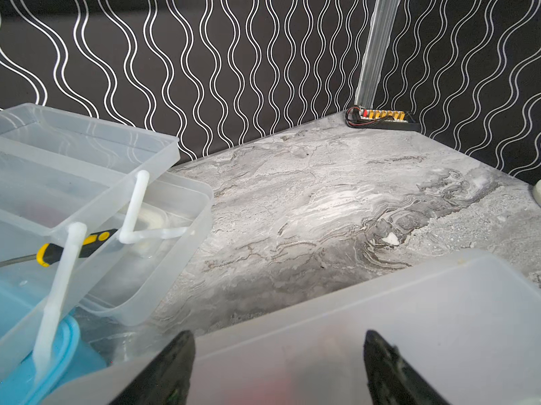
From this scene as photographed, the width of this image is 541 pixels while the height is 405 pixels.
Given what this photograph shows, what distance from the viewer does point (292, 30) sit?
1.396 feet

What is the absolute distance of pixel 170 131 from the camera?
0.423 meters

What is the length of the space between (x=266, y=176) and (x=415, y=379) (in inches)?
12.12

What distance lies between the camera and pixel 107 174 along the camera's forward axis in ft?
0.616

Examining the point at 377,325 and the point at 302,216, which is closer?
the point at 377,325

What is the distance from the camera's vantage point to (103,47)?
30.9 centimetres

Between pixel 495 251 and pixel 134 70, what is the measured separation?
0.535 metres

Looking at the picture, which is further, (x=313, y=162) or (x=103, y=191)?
(x=313, y=162)

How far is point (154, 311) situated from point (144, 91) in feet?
1.011

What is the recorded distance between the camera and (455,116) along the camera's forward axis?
17.95 inches

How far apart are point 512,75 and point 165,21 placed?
575mm

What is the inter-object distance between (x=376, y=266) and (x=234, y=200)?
19.7 centimetres

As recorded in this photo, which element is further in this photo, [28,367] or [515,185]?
[515,185]

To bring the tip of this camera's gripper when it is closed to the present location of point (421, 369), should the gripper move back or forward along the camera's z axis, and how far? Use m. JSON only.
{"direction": "forward", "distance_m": 0.046}

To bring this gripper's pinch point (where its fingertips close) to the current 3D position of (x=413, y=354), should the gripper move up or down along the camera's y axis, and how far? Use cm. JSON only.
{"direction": "down", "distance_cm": 4.8}

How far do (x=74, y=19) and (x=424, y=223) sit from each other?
0.502m

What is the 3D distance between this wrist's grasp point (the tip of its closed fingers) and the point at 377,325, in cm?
11.7

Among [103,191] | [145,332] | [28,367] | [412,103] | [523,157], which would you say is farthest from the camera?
[412,103]

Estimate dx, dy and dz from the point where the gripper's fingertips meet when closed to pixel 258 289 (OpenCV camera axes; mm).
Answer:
(-17, 39, 147)

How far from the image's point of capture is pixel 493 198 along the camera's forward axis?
31.5 centimetres

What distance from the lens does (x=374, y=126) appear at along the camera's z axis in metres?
0.468

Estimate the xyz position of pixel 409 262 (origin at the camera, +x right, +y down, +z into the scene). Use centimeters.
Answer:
(16.0, 6.4, 25.5)

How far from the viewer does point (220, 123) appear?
18.01 inches

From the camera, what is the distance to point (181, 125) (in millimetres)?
424

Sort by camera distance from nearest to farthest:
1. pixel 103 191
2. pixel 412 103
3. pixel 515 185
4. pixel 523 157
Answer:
pixel 103 191
pixel 515 185
pixel 523 157
pixel 412 103

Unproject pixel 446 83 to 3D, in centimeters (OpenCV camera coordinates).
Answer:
(37.4, -23.8, 45.4)

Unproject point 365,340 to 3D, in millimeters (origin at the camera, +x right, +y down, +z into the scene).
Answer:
(39, 53, 94)
